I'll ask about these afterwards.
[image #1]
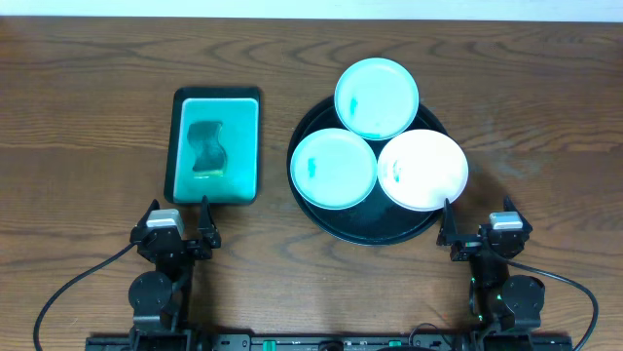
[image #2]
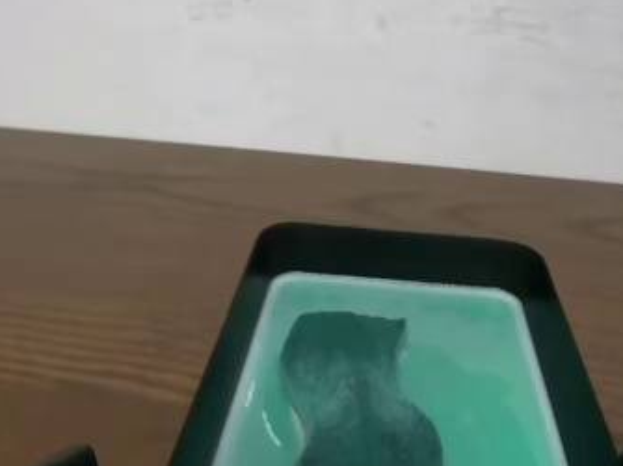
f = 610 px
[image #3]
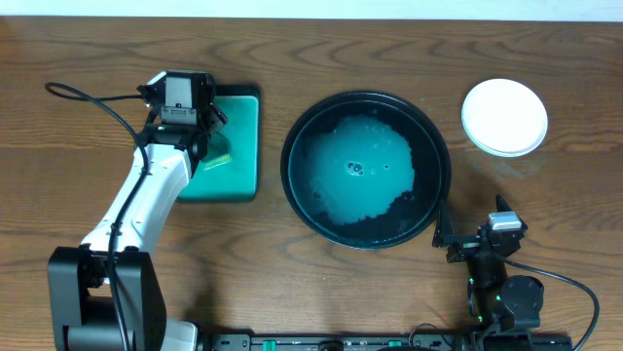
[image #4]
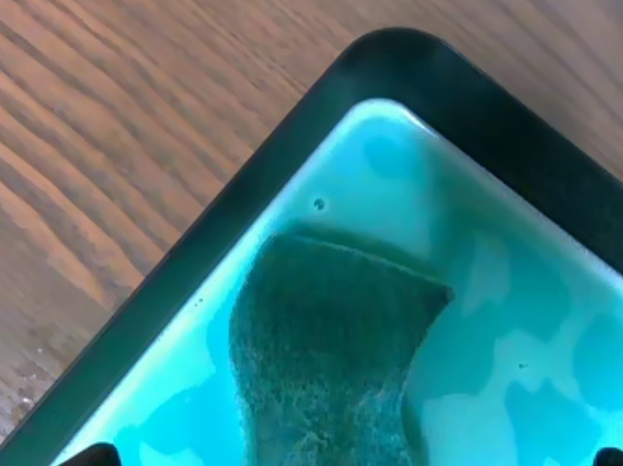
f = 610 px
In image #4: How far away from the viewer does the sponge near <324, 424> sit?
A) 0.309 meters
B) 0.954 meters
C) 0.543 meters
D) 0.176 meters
D)

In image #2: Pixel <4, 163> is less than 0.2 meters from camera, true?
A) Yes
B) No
B)

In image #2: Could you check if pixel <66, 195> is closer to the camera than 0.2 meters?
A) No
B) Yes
A)

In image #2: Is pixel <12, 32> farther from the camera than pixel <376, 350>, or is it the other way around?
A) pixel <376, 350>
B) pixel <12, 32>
B)

